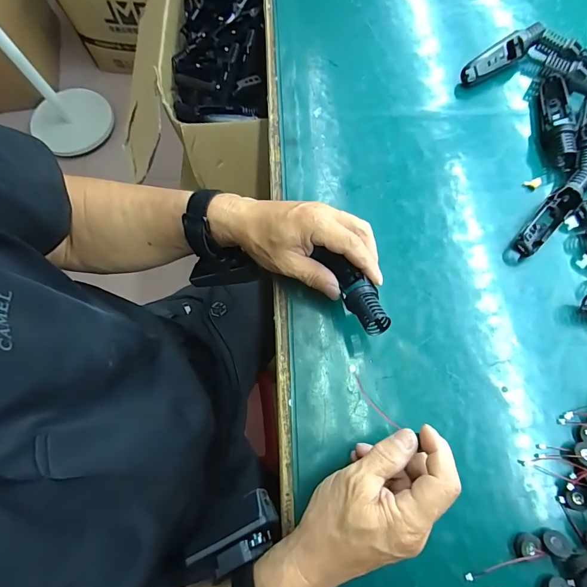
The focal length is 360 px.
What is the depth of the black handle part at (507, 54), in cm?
45.7
